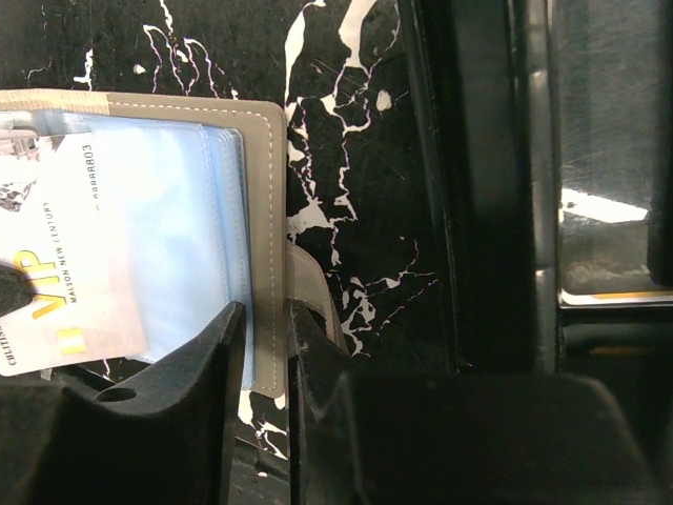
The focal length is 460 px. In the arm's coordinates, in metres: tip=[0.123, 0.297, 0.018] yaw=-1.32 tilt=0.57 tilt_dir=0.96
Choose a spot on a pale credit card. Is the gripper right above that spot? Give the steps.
Pale credit card: pixel (11, 192)
Where the gripper would land: (263, 309)
Gap right in the image ≈ -0.077 m
Gap up in the image ≈ 0.037 m
Image right, in the arm's axes = (cos(yaw), sin(yaw)) = (cos(-1.32), sin(-1.32)) = (0.248, -0.969)
Image up, in the arm's axes = (-sin(yaw), cos(yaw)) = (0.969, 0.248)
Move = gap right · image right + gap up · image up = -0.077 · (0.248, -0.969) + 0.037 · (0.969, 0.248) = (0.017, 0.084) m
Target = tip + move = (0.123, 0.297) + (0.017, 0.084) = (0.140, 0.381) m
Distance to move = √(0.017² + 0.084²) = 0.086 m
Lined up (within 0.02 m)? 0.086 ≥ 0.02, so no
